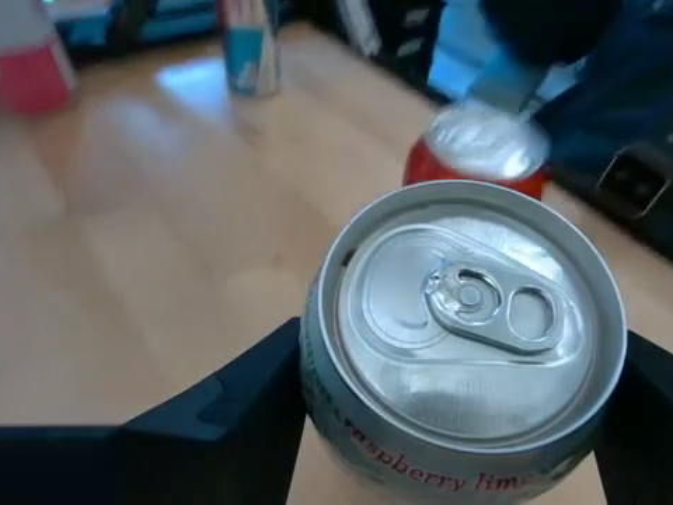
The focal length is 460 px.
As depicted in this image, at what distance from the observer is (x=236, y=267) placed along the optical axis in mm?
302

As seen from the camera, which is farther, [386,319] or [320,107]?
[320,107]

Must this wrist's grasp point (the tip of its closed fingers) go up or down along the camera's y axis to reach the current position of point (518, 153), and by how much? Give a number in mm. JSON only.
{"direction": "up", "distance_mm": 64}

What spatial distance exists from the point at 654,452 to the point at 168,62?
0.517 meters

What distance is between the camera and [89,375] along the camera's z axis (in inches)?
9.71

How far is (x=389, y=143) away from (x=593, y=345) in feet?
1.161

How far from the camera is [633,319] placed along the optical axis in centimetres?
29.0

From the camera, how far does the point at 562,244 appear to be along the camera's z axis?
85 mm

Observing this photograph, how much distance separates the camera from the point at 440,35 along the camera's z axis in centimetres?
78.0

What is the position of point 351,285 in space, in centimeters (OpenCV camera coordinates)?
(0.3, 0.6, 8.1)

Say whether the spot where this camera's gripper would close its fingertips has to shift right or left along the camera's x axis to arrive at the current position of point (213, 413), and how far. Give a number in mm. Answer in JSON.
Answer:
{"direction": "left", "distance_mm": 37}

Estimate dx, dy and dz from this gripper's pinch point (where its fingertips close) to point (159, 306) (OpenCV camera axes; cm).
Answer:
(-12.4, 1.2, 16.9)

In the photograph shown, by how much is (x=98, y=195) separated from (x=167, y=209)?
0.167ft

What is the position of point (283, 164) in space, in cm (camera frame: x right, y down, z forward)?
(-4.2, -7.1, 37.7)

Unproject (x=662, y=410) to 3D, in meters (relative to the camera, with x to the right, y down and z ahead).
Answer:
(0.047, 0.023, 0.060)

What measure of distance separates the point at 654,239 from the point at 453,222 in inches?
13.29

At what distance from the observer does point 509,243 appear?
86 mm

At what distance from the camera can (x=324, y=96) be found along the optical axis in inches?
18.03

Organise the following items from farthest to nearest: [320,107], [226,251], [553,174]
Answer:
[320,107]
[553,174]
[226,251]

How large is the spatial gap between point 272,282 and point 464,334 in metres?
0.229

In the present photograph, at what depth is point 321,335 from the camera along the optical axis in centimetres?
7.5

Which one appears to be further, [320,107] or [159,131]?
[320,107]

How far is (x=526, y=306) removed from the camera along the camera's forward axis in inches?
3.04

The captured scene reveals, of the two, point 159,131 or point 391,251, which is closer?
point 391,251

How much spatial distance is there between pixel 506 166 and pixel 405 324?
13.6cm

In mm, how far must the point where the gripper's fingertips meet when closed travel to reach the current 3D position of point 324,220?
233

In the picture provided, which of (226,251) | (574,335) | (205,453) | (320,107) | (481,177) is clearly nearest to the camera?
(205,453)
